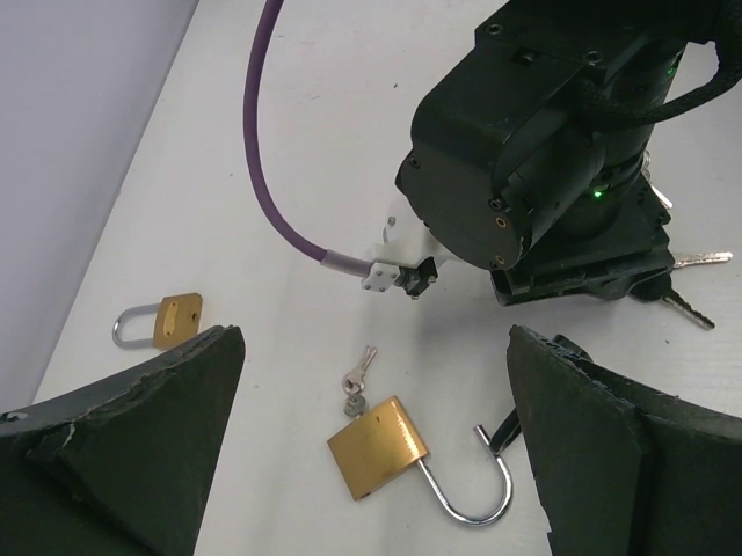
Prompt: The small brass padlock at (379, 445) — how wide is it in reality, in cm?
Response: 6.5cm

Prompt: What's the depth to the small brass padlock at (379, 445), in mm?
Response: 340mm

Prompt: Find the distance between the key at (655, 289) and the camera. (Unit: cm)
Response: 31.4cm

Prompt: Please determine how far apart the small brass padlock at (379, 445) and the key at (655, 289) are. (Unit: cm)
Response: 22.7cm

